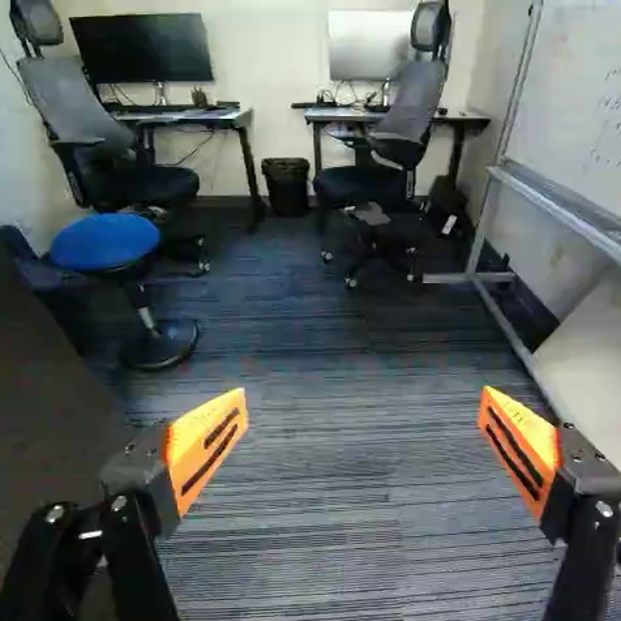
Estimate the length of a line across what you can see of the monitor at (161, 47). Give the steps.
Actual size ≈ 83.6 cm
Edges: (80, 49), (207, 47)
Apparent size = √((207 − 80)² + (49 − 47)²) = 127 px
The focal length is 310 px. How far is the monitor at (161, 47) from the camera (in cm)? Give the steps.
Distance = focal length × actual size / apparent size = 310 × 83.6 / 127 = 204.1 cm
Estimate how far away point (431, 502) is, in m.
0.952
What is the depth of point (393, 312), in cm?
168.5
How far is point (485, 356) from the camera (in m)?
1.436
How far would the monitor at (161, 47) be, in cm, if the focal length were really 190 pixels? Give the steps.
Distance = focal length × actual size / apparent size = 190 × 83.6 / 127 = 125.1 cm
